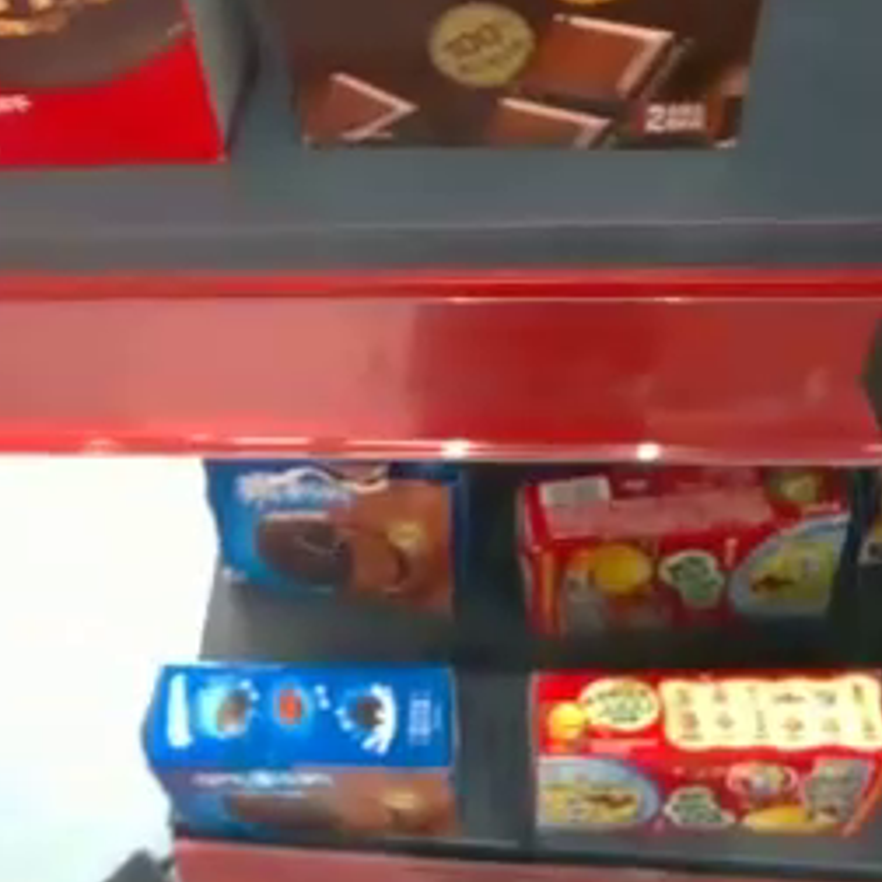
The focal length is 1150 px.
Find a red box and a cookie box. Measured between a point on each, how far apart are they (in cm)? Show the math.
Red box: pixel (666, 547), depth ≈ 52.0 cm
Cookie box: pixel (295, 750), depth ≈ 48.0 cm
Gap across the image ≈ 18.5 cm
Depth gap = 52.0 - 48.0 = 4.0 cm
Straight-line distance = sqrt(gap across the image^2 + depth gap^2) = sqrt(18.5^2 + 4.0^2) = 18.9 cm
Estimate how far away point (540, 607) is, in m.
0.555
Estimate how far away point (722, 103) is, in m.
0.218
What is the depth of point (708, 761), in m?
0.461
